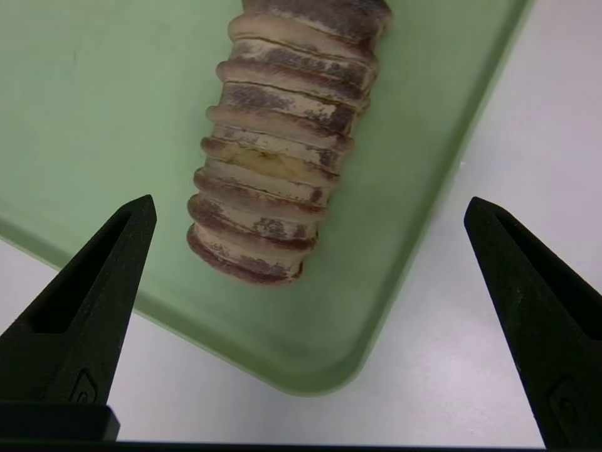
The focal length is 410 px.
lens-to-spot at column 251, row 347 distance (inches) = 8.8
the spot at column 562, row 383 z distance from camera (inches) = 3.1
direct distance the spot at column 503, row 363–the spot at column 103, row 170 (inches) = 9.3
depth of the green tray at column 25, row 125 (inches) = 9.5
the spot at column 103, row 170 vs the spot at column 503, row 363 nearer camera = spot at column 503, row 363
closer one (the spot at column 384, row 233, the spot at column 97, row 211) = spot at column 384, row 233
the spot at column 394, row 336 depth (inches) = 8.2
